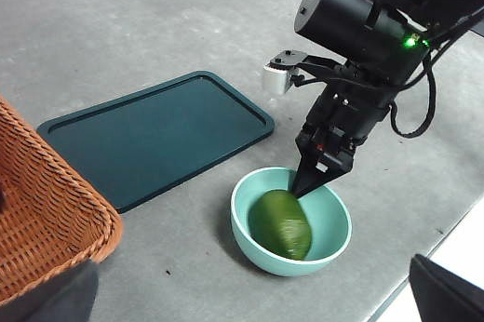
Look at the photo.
sideways offset of the tray @ [157, 134] from fingertips = 0.124m to the left
remaining stroke from the jaw tips to the tray @ [157, 134] = 0.408m
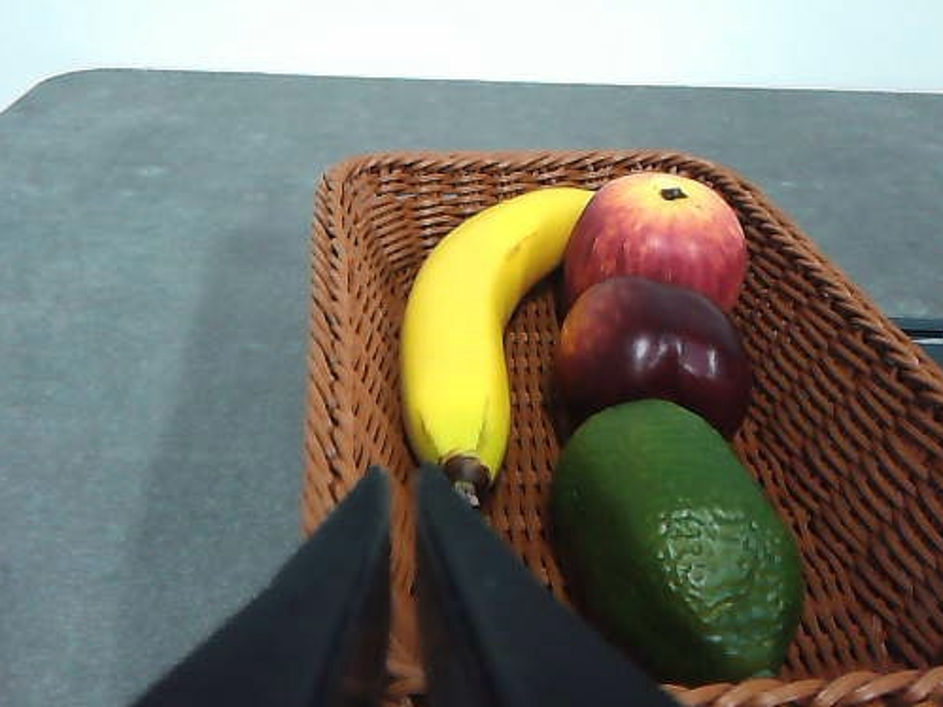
sideways offset of the dark purple fruit @ [656, 348] from fingertips = 0.081m to the right
remaining stroke from the jaw tips to the dark purple fruit @ [656, 348] = 0.149m
